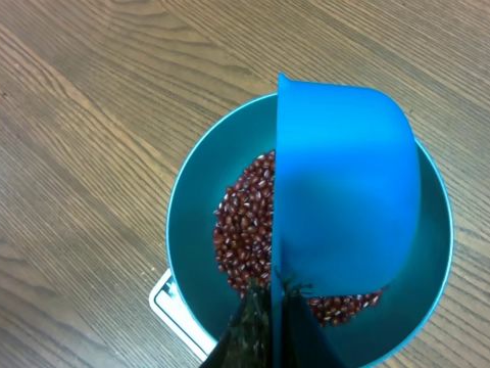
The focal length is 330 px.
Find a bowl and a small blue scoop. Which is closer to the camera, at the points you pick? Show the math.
Bowl: pixel (383, 327), depth ≈ 20.2 cm
Small blue scoop: pixel (347, 168), depth ≈ 9.9 cm
Compare the depths: 9.9 < 20.2
Closer to the camera: small blue scoop
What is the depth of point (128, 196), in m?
0.320
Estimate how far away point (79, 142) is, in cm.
33.6
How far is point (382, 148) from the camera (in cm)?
10.2
